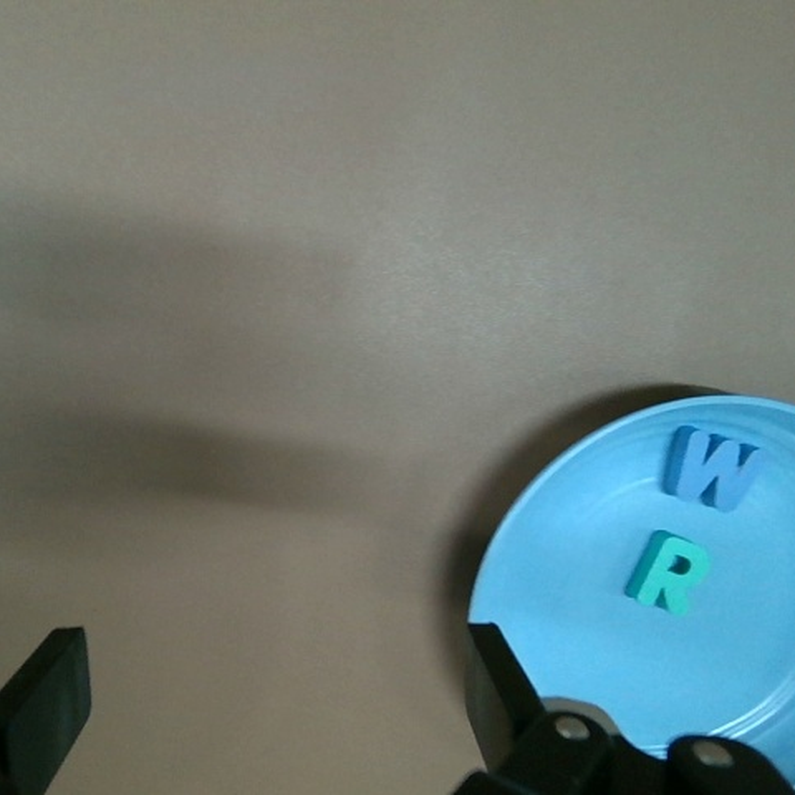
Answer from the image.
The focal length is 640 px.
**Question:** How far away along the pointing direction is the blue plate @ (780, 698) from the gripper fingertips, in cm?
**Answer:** 11.8 centimeters

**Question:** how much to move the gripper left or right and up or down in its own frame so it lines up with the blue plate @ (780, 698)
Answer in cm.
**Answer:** right by 22.5 centimeters / down by 9.3 centimeters

